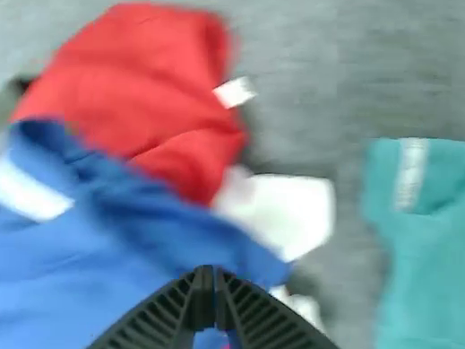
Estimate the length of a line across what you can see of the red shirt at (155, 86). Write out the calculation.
True size ≈ 11.8 cm
Edges: (63, 45), (241, 124)
Size in pixels = √((241 − 63)² + (124 − 45)²) = 195 px
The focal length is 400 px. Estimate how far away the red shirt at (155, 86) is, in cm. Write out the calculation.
Depth = focal length × true size / size in pixels = 400 × 11.8 / 195 = 24.2 cm
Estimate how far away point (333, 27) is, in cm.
25.4
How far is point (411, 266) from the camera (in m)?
0.244
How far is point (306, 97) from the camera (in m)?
0.257
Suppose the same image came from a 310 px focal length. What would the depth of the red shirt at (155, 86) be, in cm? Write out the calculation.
Depth = focal length × true size / size in pixels = 310 × 11.8 / 195 = 18.8 cm
